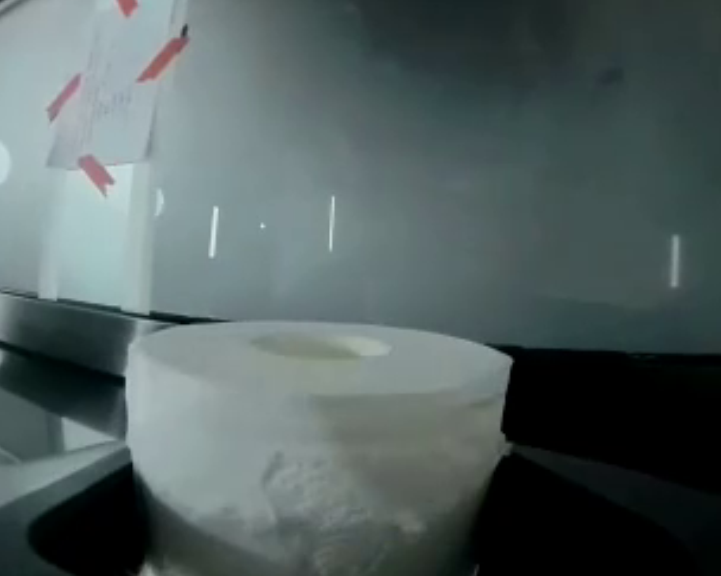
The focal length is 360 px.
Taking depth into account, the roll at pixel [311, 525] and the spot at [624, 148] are 47.6 cm apart.
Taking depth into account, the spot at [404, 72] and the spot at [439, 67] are 4.2 cm apart.
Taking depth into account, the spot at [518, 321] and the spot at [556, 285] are 5.7 cm apart.
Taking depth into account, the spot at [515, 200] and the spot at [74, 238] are 61.5 cm apart.
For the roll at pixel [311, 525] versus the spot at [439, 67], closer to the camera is the roll at pixel [311, 525].
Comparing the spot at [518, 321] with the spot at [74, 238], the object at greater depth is the spot at [74, 238].
